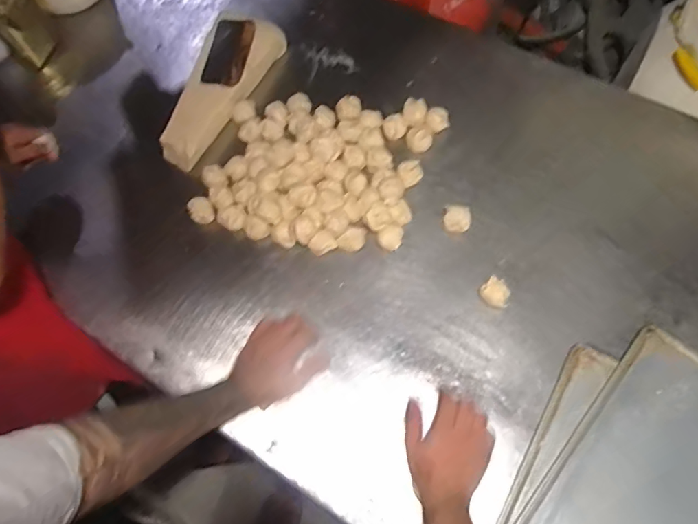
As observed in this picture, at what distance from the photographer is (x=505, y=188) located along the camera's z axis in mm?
810

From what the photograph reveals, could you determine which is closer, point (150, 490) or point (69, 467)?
point (69, 467)

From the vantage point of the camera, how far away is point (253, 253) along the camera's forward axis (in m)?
0.79

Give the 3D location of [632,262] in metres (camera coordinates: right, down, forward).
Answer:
(0.436, 0.001, 0.736)

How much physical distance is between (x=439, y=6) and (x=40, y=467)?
1.23m

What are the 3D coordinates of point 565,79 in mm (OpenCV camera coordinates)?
(425, -359, 941)

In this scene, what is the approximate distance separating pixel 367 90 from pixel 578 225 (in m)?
0.45

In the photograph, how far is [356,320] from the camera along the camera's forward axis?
73.9 cm

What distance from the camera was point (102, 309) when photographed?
77.9cm

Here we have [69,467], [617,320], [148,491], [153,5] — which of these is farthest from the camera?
[148,491]

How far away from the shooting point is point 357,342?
0.73 meters

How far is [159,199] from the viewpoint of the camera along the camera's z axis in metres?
0.93

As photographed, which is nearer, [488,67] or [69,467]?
[69,467]

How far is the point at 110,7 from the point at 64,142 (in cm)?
39.4

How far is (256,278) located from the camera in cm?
76.6

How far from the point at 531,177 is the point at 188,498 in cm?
125.9

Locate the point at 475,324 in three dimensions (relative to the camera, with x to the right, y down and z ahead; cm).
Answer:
(19.0, 9.5, 72.2)

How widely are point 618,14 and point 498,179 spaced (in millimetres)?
1312

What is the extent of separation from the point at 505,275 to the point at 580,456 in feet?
0.89

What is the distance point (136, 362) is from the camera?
0.73 m

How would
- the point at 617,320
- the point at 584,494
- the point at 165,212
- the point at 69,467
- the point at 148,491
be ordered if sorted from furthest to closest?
the point at 148,491
the point at 165,212
the point at 617,320
the point at 584,494
the point at 69,467

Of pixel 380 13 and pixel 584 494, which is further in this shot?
pixel 380 13

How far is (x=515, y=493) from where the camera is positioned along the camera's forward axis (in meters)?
0.63
